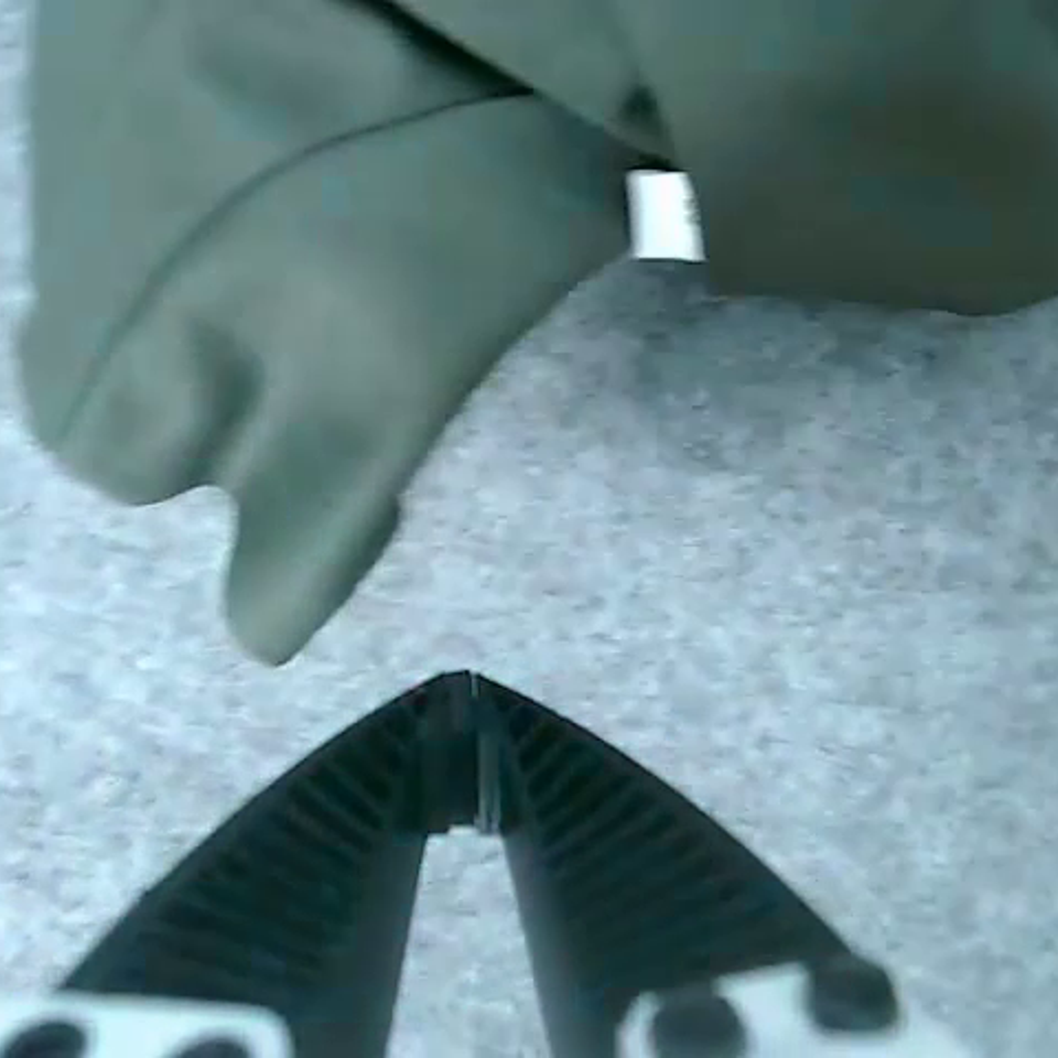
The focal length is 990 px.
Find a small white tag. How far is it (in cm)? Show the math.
Location: (657, 197)
Endpoints: (662, 173), (667, 259)
Size in pixels = √((667 − 662)² + (259 − 173)²) = 86 px
Physical size ≈ 1.2 cm
Depth = focal length × physical size ÷ size in pixels = 990 × 1.2 ÷ 86 = 13.8 cm
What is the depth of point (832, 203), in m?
0.134
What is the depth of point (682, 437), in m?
0.174
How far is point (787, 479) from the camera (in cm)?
17.6
